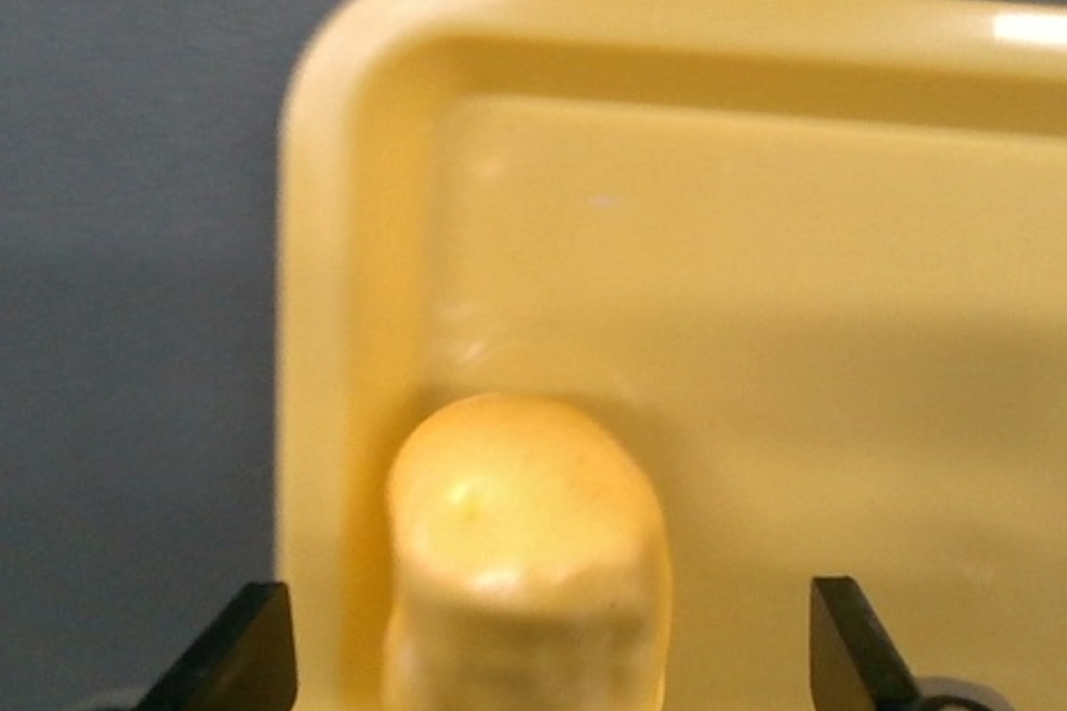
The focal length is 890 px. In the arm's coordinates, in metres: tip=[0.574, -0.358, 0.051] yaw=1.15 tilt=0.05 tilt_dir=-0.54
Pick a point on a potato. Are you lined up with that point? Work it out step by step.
Potato: at (524, 602)
Going straight down, the gripper lands at: (556, 623)
Gap right in the image ≈ -0.006 m
Gap up in the image ≈ 0.005 m
Image right, in the arm's axes = (cos(yaw), sin(yaw)) = (cos(1.15), sin(1.15)) = (0.408, 0.913)
Image up, in the arm's axes = (-sin(yaw), cos(yaw)) = (-0.913, 0.408)
Move = gap right · image right + gap up · image up = -0.006 · (0.408, 0.913) + 0.005 · (-0.913, 0.408) = (-0.007, -0.003) m
Goal = tip + move = (0.574, -0.358) + (-0.007, -0.003) = (0.567, -0.361) m
Distance to move = √((-0.007)² + (-0.003)²) = 0.008 m
Lined up (within 0.02 m)? 0.008 < 0.02, so yes
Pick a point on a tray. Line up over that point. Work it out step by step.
Tray: at (899, 387)
Going straight down, the gripper lands at: (556, 623)
Gap right in the image ≈ 0.082 m
Gap up in the image ≈ 0.033 m
Image right, in the arm's axes = (cos(yaw), sin(yaw)) = (cos(1.15), sin(1.15)) = (0.408, 0.913)
Image up, in the arm's axes = (-sin(yaw), cos(yaw)) = (-0.913, 0.408)
Move = gap right · image right + gap up · image up = 0.082 · (0.408, 0.913) + 0.033 · (-0.913, 0.408) = (0.003, 0.088) m
Goal = tip + move = (0.574, -0.358) + (0.003, 0.088) = (0.577, -0.270) m
Distance to move = √(0.003² + 0.088²) = 0.088 m
Lined up already (within 0.02 m)? 0.088 ≥ 0.02, so no
